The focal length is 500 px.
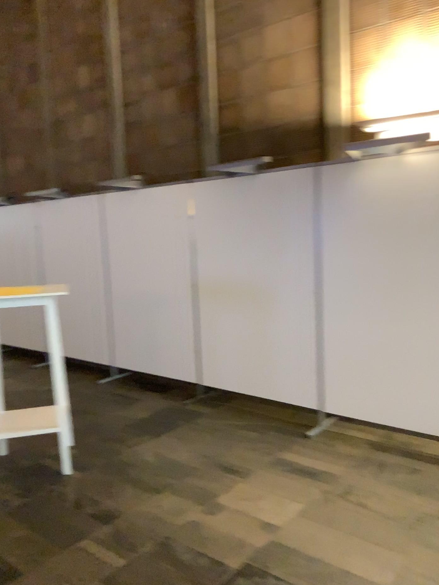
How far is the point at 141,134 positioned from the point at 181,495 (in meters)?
3.48

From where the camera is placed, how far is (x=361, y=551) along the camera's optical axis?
231 cm

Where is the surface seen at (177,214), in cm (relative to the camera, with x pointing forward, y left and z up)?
(447, 38, 70)

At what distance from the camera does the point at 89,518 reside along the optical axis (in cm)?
268

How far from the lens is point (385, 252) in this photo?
3300 mm

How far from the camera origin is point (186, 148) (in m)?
4.62

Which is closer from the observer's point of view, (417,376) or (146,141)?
(417,376)

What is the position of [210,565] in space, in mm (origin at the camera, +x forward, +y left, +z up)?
(2254, 42, -1232)

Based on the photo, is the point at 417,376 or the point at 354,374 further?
the point at 354,374

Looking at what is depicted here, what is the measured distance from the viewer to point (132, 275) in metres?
4.92

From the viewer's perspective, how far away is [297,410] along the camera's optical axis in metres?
4.07

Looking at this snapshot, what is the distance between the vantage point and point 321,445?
3.46m

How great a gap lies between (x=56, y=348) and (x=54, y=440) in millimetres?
979

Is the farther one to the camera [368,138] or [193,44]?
[193,44]

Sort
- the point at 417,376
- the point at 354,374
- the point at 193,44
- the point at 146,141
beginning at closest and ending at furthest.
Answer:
1. the point at 417,376
2. the point at 354,374
3. the point at 193,44
4. the point at 146,141

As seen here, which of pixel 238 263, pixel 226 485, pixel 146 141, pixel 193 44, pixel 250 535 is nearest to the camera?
pixel 250 535

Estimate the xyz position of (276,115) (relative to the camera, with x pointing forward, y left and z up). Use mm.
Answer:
(3980, -452, 1411)

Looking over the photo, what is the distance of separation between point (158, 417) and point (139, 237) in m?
1.71

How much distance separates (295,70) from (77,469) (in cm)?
326

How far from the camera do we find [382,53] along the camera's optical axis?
3.40m

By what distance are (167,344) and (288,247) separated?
1.63 meters

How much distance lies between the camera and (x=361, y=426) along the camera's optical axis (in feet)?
12.3

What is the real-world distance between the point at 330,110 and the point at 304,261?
113 centimetres
